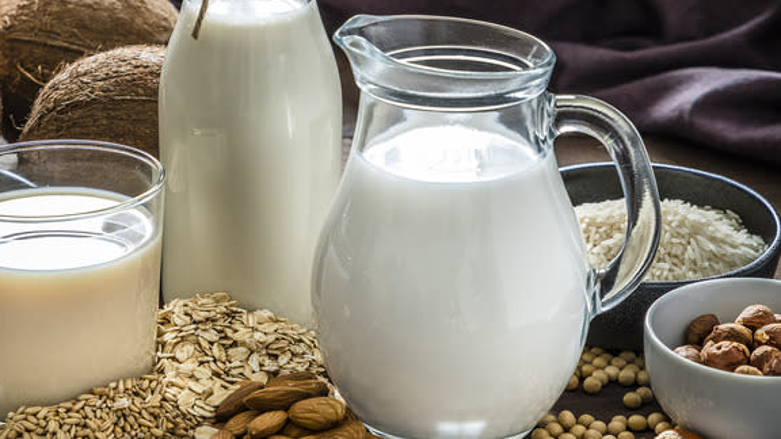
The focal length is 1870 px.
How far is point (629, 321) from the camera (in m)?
0.735
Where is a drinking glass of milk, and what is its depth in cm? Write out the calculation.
Pixel: (49, 268)
Edge pixels: (0, 420), (73, 141)
Apparent size = √((73 − 0)² + (420 − 141)²) = 288 px
Real size ≈ 10.8 cm
Depth = focal length × real size / apparent size = 1870 × 10.8 / 288 = 70.1 cm
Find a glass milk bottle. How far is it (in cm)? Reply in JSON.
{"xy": [247, 94], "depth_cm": 72.5}
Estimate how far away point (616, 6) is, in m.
1.044
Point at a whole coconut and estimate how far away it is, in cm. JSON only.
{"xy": [65, 25], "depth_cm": 95.3}
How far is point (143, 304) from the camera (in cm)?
70.5
